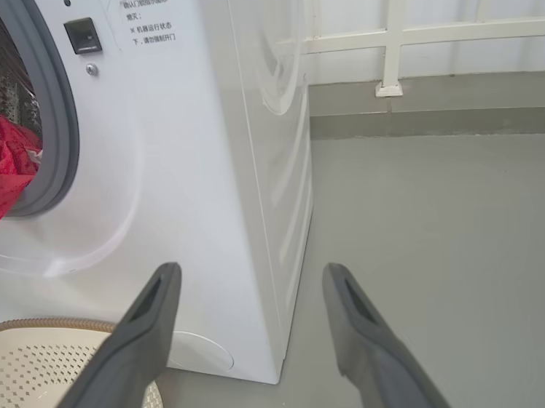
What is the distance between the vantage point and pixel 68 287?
40.8 centimetres

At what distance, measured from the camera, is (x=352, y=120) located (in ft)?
3.190

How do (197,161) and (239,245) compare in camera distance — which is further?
(239,245)

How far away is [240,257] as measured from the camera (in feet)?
1.025

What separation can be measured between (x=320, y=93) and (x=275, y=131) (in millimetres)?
779

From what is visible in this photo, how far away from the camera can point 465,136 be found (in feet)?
3.099

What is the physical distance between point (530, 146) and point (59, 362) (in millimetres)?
1039

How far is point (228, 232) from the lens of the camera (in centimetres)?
29.7

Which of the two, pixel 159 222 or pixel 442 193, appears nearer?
pixel 159 222

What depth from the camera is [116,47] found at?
0.761ft

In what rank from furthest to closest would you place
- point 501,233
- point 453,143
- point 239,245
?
1. point 453,143
2. point 501,233
3. point 239,245

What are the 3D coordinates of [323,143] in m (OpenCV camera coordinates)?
(0.138, -0.165, 1.020)

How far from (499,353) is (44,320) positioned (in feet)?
1.988

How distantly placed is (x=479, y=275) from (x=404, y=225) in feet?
0.510

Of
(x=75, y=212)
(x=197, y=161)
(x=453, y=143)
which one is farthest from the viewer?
(x=453, y=143)

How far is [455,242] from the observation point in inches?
25.79

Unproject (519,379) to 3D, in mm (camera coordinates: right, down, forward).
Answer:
(302, 216, 452)

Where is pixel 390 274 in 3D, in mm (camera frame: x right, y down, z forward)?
(194, 120, 613)

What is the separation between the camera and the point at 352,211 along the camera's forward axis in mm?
754

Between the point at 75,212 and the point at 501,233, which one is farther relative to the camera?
the point at 501,233

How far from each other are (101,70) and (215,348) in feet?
1.087

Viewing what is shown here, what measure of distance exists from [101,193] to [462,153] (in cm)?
82.9

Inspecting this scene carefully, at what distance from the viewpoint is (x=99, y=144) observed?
0.947 ft
